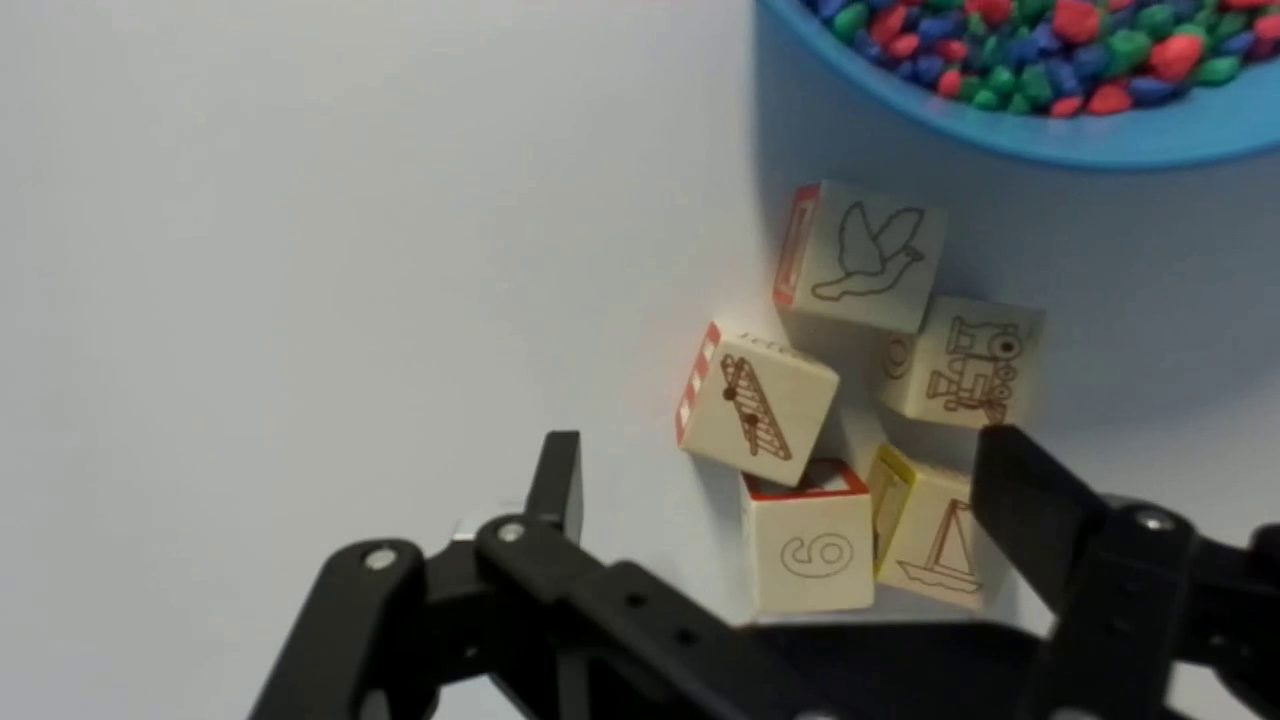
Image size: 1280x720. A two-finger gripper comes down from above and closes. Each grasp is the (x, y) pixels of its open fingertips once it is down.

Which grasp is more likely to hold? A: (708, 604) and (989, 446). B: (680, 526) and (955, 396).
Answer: A

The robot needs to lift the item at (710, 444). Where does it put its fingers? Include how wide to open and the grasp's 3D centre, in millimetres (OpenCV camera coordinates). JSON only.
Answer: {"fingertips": [[693, 576], [983, 447]], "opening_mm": 86, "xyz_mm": [52, 41, 201]}

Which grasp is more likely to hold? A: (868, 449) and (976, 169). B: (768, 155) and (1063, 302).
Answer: B

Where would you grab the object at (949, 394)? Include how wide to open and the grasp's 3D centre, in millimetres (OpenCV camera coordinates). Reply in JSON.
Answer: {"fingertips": [[760, 181], [1043, 364]], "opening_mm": 88, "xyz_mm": [66, -23, 188]}

